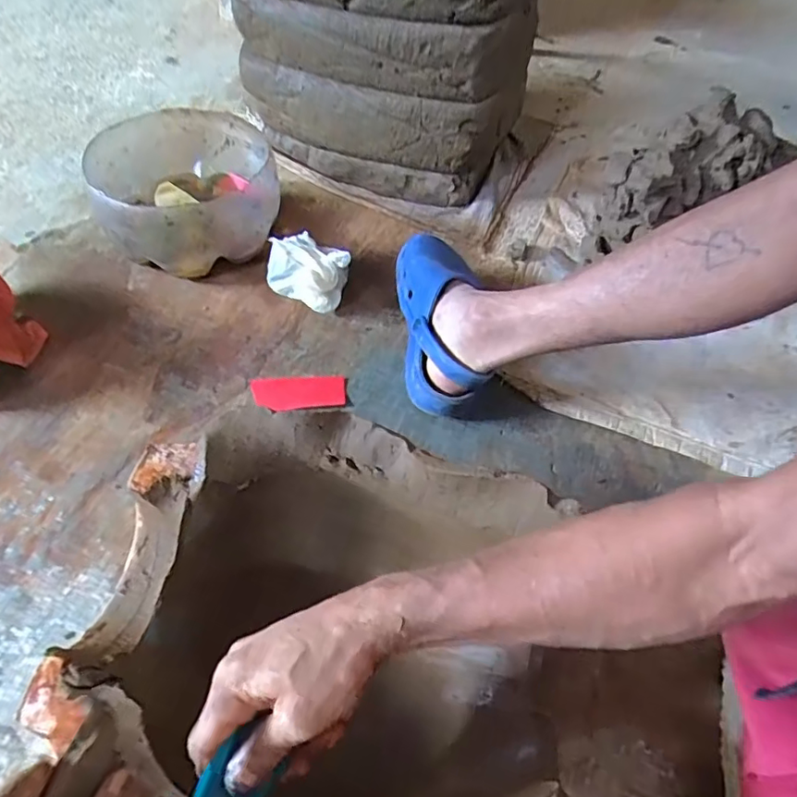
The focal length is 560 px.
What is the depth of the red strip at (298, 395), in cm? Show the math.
Endpoints: (252, 396), (346, 391)
Actual size ≈ 11.5 cm
Size in the image = √((346 - 252)² + (396 - 391)²) = 94 px
Depth = focal length × actual size / size in the image = 560 × 11.5 / 94 = 68.5 cm
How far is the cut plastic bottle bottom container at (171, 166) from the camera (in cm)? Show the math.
Endpoints: (87, 190), (279, 190)
Actual size ≈ 27.3 cm
Size in the image = 279 - 87 = 192 px
Depth = focal length × actual size / size in the image = 560 × 27.3 / 192 = 79.6 cm
